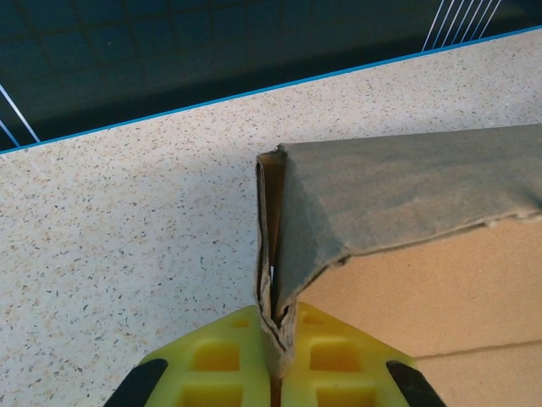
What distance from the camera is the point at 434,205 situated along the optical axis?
0.06 meters

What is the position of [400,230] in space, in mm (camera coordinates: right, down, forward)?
(23, 5, 60)

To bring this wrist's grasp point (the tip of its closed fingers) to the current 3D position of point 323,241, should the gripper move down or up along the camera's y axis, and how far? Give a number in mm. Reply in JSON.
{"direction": "up", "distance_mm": 27}

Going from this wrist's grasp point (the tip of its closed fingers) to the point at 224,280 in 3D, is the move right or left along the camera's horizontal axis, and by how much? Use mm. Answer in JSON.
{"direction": "left", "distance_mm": 36}

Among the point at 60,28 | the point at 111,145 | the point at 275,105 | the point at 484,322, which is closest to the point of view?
the point at 484,322

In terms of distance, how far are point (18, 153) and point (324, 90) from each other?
32.5 centimetres

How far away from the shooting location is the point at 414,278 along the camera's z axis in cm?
15.3

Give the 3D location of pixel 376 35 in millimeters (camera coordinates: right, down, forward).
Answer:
(134, -213, 416)

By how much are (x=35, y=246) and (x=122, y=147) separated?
4.59 inches

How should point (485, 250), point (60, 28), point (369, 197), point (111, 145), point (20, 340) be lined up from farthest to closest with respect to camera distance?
point (111, 145), point (60, 28), point (20, 340), point (485, 250), point (369, 197)

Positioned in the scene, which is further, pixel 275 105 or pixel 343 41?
pixel 343 41

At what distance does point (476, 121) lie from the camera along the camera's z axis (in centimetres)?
36.7

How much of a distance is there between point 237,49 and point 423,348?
0.32 metres

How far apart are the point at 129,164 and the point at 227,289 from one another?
0.16 meters

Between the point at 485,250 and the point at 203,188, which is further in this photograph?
the point at 203,188

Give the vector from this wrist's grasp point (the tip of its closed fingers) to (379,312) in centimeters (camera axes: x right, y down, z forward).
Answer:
(5.2, 1.9, 6.8)

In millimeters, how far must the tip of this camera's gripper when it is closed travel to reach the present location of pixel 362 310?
77

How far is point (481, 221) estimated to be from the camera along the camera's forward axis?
0.06 metres

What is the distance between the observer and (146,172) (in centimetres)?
30.4

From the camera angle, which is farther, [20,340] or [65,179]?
[65,179]

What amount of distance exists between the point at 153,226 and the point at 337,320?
221 mm

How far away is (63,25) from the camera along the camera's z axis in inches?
10.73

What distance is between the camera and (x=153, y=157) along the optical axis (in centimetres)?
31.5

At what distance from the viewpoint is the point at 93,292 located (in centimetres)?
23.7

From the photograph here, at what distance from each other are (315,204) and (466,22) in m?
0.54

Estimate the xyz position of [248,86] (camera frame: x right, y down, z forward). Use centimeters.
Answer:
(-2.7, -13.9, 39.5)

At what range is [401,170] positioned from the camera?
0.246 ft
